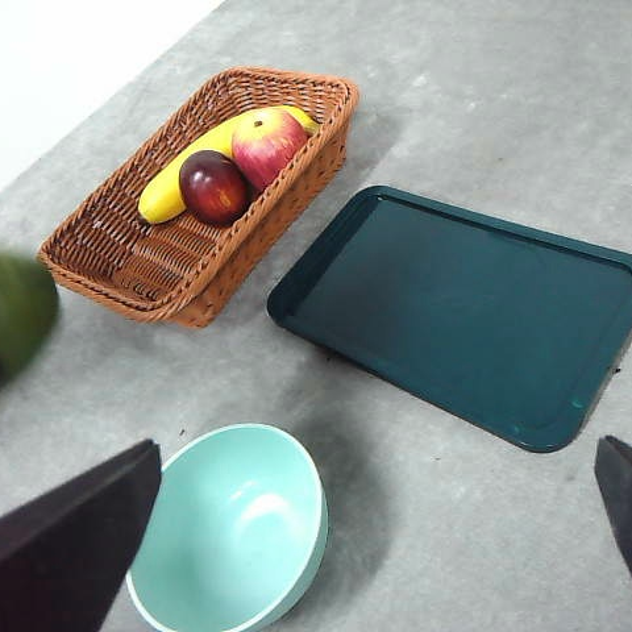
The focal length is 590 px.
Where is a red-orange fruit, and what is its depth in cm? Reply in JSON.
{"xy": [267, 144], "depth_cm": 51.6}
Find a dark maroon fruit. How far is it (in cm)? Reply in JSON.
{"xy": [213, 187], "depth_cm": 52.2}
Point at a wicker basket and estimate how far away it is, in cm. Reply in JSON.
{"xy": [131, 270], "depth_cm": 56.5}
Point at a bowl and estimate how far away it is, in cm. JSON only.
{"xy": [229, 526], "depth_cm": 38.5}
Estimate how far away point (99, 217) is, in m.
0.561
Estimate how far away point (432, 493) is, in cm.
36.9
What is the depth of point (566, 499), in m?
0.345
